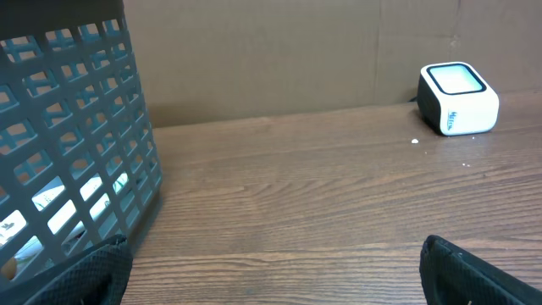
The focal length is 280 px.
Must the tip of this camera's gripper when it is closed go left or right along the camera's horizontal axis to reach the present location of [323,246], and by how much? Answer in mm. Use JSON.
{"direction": "right", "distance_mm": 57}

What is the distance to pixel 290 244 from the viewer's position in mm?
308

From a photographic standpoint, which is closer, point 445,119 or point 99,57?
point 99,57

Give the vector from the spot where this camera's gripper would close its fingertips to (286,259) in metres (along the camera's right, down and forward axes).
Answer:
(0.017, 0.079, 0.195)

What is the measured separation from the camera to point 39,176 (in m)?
0.19

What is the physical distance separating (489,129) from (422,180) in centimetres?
18.9

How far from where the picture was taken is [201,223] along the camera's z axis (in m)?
0.35

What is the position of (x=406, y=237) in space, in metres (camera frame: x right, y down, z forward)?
(0.145, 0.091, 0.295)

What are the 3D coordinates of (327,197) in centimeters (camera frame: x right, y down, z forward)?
(7.4, 5.9, 36.6)

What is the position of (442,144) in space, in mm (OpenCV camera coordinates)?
(275, -14, 440)

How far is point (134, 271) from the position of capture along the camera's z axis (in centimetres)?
30.1

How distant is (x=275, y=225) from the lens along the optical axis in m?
0.34

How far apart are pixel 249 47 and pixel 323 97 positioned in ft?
0.62

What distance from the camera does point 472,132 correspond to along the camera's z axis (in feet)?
1.47

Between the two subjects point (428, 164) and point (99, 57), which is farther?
point (428, 164)

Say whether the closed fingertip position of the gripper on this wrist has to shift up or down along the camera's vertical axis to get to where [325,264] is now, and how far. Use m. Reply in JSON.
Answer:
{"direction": "down", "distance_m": 0.080}

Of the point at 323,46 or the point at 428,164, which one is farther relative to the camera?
the point at 323,46

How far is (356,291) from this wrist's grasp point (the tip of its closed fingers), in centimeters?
19.7

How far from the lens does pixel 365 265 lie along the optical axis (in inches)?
10.75

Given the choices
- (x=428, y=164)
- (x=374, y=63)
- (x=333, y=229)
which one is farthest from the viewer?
(x=374, y=63)

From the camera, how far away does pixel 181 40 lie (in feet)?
1.87

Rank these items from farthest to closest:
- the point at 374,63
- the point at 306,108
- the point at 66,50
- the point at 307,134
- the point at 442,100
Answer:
the point at 306,108
the point at 374,63
the point at 307,134
the point at 442,100
the point at 66,50

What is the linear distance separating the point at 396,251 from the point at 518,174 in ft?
0.72

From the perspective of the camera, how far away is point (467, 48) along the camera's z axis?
54.4cm

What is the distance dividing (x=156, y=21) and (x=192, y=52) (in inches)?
3.55

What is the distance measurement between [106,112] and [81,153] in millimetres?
51

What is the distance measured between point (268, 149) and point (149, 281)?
0.28 meters
